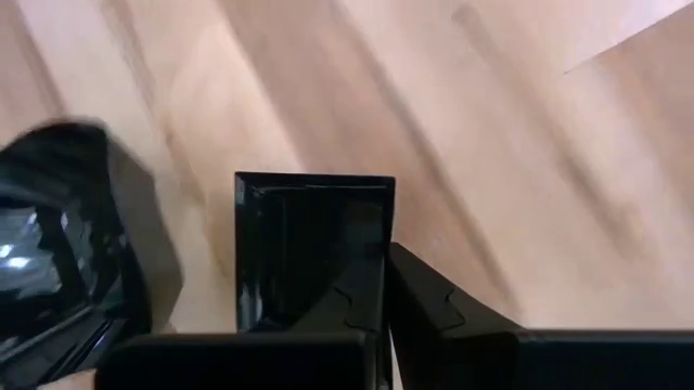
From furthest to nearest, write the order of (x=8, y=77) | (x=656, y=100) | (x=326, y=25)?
1. (x=8, y=77)
2. (x=326, y=25)
3. (x=656, y=100)

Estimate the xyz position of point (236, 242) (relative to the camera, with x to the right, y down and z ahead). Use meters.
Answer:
(-0.039, 0.016, 0.118)

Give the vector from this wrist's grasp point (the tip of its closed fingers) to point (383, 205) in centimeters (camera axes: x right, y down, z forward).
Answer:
(-0.2, -1.6, -0.4)

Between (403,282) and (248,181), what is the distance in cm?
6.3

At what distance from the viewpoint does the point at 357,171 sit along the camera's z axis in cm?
12.8

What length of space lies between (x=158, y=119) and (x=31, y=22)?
84 millimetres

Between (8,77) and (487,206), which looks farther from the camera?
(8,77)

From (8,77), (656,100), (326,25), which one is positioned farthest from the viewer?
(8,77)

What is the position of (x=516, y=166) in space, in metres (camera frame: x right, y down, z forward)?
(0.053, -0.010, 0.115)

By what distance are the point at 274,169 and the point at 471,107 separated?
0.07 metres

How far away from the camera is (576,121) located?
0.11 metres

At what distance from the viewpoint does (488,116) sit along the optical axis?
0.12m

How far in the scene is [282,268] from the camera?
11.6 cm

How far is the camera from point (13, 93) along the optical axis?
16.8 cm

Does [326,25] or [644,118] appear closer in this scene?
[644,118]

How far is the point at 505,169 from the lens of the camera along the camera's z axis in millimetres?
116

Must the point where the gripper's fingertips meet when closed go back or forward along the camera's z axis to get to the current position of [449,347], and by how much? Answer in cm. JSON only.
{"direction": "back", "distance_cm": 5.6}

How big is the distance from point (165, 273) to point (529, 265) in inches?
5.22

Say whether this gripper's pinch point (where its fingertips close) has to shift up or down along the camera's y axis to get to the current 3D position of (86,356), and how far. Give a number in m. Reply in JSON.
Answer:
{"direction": "down", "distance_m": 0.037}

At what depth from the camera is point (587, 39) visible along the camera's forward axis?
0.11 metres

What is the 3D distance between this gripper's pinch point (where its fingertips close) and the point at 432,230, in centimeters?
2.3

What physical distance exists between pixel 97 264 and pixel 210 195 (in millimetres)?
45

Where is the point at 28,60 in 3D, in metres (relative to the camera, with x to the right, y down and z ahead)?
(-0.154, -0.064, 0.165)

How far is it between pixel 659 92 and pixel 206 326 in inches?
7.16

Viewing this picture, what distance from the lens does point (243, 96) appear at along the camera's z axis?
138mm

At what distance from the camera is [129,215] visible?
0.392 ft
